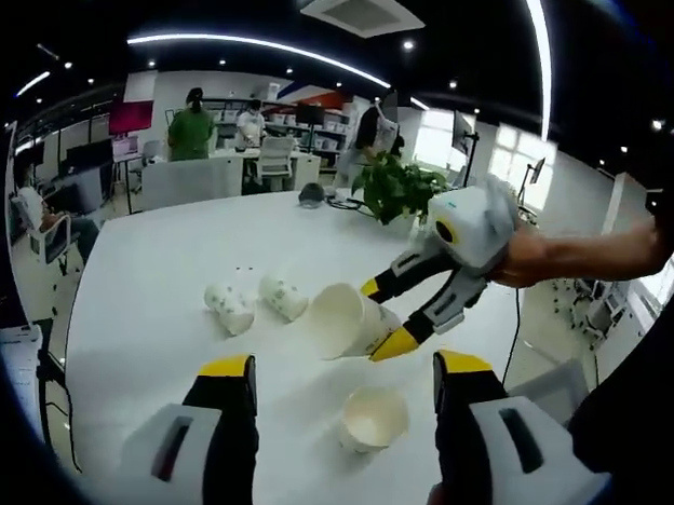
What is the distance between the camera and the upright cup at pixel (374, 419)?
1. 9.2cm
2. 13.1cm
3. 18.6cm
3. 18.6cm
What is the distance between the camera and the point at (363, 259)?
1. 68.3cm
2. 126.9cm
1. 68.3cm
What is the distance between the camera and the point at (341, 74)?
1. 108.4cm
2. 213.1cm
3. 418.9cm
3. 418.9cm
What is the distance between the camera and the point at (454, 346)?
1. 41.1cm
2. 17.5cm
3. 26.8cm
1. 41.1cm
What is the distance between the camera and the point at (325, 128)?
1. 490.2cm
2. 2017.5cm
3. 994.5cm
1. 490.2cm
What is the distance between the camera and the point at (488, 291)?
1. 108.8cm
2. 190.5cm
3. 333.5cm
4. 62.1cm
4. 62.1cm
